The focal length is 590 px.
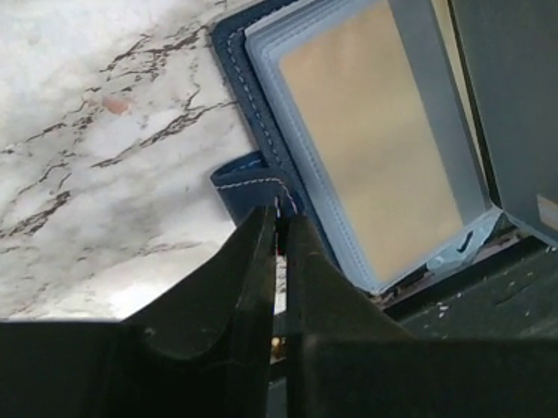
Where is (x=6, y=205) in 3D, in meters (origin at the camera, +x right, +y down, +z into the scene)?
(-0.072, -0.001, 0.158)

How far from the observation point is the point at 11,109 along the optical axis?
0.480 ft

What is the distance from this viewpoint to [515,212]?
18.8cm

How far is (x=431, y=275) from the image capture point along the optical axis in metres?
0.241

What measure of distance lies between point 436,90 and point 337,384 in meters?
0.155

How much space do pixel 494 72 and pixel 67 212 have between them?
0.412 ft

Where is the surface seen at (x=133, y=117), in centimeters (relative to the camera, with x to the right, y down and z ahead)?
(-3.9, -2.5, 15.7)

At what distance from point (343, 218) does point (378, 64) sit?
4.8 cm

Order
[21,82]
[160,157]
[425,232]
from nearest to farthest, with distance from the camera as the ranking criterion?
[21,82]
[160,157]
[425,232]

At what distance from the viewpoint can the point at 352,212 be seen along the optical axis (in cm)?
18.1

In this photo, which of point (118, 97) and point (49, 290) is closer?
point (118, 97)

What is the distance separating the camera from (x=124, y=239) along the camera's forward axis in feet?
0.571

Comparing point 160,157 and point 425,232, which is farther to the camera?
point 425,232

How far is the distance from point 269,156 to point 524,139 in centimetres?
7.3

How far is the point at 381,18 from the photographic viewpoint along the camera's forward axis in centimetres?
15.7

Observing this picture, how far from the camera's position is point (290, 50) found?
5.96 inches

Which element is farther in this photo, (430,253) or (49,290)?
(430,253)

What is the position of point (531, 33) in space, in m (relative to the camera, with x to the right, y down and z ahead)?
(0.062, -0.043, 0.137)

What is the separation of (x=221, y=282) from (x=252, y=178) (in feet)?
0.249

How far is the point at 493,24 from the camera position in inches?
5.85

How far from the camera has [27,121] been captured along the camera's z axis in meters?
0.149

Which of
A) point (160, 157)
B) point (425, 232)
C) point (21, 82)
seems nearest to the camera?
point (21, 82)

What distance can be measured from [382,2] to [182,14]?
0.054m
